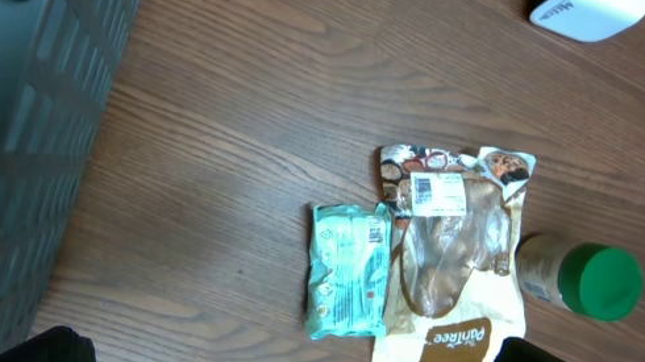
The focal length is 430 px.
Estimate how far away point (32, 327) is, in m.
0.341
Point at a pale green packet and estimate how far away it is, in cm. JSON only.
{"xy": [352, 229], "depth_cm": 38.2}
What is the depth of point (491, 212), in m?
0.403
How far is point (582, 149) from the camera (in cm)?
45.3
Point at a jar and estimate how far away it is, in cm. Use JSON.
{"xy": [581, 274], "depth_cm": 36.4}
